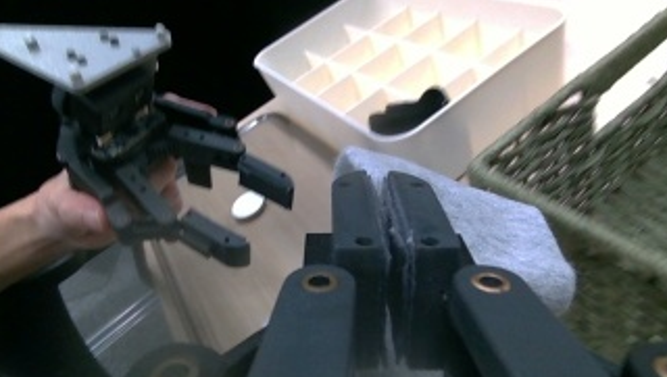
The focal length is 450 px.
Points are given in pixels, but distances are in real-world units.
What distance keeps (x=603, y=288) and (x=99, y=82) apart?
0.262 meters

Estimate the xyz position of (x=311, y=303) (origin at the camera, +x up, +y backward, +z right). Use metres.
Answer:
(-0.016, -0.064, -0.003)

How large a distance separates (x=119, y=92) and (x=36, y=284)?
1.038 ft

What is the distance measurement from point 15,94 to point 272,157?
98.9cm

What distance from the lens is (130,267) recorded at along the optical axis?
162.0 centimetres

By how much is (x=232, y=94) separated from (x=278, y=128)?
3.208 feet

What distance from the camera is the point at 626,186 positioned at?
0.993 feet

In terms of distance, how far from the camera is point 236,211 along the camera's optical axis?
0.451m

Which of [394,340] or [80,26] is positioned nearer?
[394,340]

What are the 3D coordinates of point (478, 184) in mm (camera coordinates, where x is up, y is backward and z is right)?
(2, -213, 68)

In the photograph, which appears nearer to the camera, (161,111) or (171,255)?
(161,111)

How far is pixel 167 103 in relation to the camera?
292 mm

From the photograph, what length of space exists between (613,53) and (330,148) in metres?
0.284

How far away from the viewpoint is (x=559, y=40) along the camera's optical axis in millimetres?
359

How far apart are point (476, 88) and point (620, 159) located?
0.105 meters

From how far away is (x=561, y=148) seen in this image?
0.245 metres

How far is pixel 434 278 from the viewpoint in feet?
0.252

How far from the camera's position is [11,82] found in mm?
1121

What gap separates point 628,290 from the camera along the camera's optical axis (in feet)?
0.559

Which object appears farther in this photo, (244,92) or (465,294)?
(244,92)

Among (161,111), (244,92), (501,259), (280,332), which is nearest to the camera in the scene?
(280,332)

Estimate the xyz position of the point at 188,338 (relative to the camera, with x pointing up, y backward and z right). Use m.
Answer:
(-0.119, -0.359, -0.115)

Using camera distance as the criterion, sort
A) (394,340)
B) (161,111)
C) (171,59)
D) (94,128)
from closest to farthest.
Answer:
(394,340) < (94,128) < (161,111) < (171,59)
